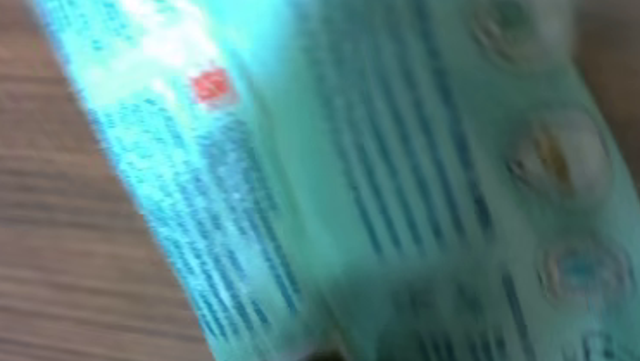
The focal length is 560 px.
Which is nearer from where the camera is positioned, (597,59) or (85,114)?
(597,59)

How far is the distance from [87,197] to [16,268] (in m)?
0.025

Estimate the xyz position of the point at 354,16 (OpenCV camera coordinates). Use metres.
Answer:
(0.005, -0.025, 0.086)

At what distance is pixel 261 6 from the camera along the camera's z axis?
3.47 inches

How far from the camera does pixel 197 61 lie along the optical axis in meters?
0.093

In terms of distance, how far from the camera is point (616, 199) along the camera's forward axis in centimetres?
8.6

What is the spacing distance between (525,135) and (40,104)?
0.286ft

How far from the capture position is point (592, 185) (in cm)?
8.6

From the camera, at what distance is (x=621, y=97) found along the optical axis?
0.084 meters

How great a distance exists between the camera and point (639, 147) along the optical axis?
8.5 centimetres

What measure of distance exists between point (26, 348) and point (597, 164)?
12.0 centimetres

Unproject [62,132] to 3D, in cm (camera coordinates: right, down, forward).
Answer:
(-4.8, -0.9, 10.8)

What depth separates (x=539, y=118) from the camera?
3.34 inches

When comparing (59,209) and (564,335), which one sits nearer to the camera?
(564,335)

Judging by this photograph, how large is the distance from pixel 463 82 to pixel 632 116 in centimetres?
2.7

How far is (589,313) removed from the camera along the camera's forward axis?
90 mm

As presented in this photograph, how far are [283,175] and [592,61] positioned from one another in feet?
0.171

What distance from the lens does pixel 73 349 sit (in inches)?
4.79

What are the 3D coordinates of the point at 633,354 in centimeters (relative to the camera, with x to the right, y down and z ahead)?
(5.4, 3.0, 9.1)

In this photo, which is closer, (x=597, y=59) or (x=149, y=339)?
(x=597, y=59)

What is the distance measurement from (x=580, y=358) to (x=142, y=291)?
83 mm
